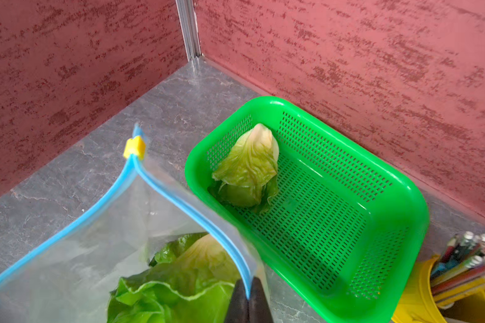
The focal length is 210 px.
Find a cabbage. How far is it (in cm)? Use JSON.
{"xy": [245, 182], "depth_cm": 33.7}
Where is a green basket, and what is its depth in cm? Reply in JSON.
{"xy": [338, 236], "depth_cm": 40.6}
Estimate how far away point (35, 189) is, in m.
0.440
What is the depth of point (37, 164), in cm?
50.2
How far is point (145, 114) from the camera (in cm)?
54.5
